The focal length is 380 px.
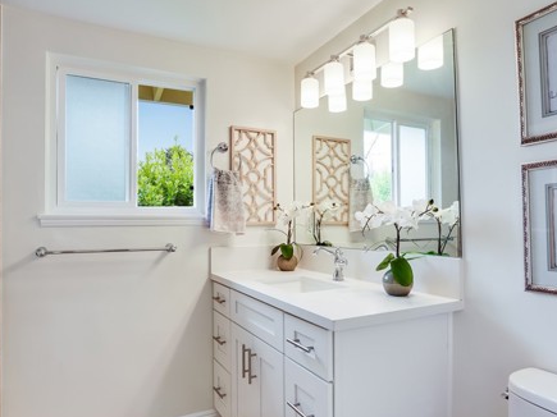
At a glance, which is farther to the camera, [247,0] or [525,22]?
[247,0]

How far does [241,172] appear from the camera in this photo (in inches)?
91.7

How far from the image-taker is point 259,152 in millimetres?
2391

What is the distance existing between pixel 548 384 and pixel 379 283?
816mm

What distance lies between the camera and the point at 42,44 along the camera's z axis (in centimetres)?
198

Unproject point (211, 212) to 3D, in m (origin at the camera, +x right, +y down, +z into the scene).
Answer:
(-0.37, 0.03, 2.18)

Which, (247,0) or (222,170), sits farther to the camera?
(222,170)

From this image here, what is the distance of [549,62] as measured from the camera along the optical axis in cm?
117

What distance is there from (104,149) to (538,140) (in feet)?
6.61

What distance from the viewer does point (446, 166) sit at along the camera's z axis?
1.48 m

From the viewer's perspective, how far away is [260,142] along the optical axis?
2.40 metres

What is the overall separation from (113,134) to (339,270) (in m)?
1.44

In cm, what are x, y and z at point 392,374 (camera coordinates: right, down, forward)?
(39, 56, 125)

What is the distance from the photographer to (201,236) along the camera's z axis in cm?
223

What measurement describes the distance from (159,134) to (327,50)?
3.53ft

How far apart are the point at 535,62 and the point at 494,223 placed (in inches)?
20.9

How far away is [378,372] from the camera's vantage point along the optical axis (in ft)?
4.03

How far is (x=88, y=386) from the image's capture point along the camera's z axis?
1.98 metres

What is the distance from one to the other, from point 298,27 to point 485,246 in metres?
1.46

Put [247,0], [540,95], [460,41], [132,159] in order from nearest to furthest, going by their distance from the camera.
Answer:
1. [540,95]
2. [460,41]
3. [247,0]
4. [132,159]

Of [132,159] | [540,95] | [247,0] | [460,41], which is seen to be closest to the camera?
[540,95]

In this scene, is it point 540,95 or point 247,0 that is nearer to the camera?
point 540,95

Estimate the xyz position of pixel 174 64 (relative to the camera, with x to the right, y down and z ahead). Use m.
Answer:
(-0.58, -0.80, 2.24)
